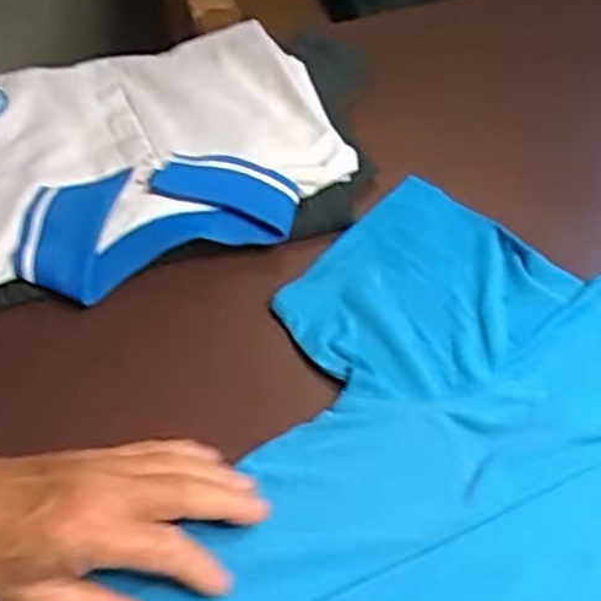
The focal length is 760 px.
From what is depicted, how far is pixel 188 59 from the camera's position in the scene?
70.5cm

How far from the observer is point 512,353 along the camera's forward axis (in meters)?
0.52

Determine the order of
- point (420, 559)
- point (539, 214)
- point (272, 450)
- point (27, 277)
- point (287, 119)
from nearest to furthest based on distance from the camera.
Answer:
1. point (420, 559)
2. point (272, 450)
3. point (27, 277)
4. point (287, 119)
5. point (539, 214)

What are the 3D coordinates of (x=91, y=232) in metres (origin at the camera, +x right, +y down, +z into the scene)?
(-0.152, -0.049, 0.563)

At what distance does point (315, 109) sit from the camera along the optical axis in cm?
65.5

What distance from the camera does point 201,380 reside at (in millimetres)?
563

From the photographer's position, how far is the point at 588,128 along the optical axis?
3.577ft

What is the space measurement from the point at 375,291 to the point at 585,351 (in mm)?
154

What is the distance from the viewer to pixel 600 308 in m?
0.55

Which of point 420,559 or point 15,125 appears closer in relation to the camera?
point 420,559

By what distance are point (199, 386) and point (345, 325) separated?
0.385ft

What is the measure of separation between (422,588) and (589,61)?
81.3 cm

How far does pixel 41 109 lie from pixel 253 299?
268mm

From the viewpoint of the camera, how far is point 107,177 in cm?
59.6

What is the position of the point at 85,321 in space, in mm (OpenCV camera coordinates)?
(-156, 16, 560)

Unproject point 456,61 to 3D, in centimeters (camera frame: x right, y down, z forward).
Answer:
(19.7, -29.9, 96.4)

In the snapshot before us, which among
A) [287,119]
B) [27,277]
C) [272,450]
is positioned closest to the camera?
[272,450]

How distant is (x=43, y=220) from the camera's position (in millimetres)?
569

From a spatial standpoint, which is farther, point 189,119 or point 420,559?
point 189,119

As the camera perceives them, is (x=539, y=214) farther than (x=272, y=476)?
Yes

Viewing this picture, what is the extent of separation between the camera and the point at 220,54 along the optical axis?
69.9cm

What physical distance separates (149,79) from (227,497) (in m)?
0.42

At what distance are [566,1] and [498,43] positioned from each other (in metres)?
0.09
